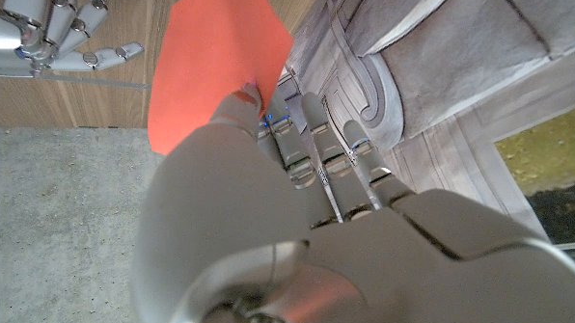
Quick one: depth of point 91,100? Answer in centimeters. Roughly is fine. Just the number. 60
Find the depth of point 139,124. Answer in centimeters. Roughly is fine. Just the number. 76
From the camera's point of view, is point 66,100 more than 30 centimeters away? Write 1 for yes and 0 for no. 1
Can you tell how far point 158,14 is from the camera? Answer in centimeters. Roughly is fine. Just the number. 46
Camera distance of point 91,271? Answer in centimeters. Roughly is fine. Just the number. 58
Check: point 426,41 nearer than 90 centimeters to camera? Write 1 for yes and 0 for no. 1
